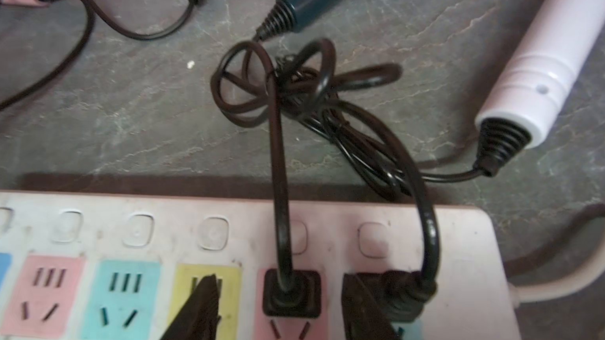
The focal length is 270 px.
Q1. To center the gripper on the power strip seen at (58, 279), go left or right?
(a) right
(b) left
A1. (b)

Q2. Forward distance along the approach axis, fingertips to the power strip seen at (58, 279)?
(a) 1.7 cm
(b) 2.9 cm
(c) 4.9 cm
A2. (b)

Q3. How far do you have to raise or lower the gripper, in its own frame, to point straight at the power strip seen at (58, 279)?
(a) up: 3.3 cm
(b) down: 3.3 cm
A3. (b)

